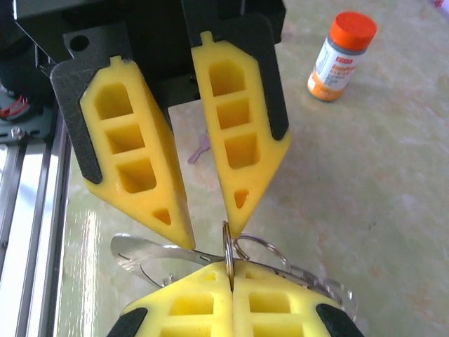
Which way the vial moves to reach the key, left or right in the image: left.
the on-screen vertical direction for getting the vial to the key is down
